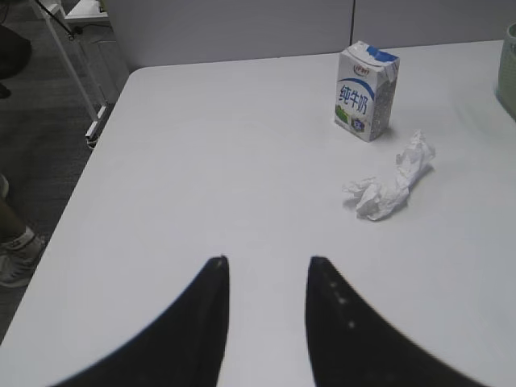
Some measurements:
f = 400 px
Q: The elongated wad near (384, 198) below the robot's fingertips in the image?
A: no
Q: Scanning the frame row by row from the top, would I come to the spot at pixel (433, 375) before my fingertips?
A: no
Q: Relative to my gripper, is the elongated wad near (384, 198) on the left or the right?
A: right
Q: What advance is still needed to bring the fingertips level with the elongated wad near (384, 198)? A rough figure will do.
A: 29 cm
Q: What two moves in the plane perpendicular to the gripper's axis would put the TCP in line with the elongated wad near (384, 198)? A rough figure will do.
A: 13 cm to the right, 10 cm down
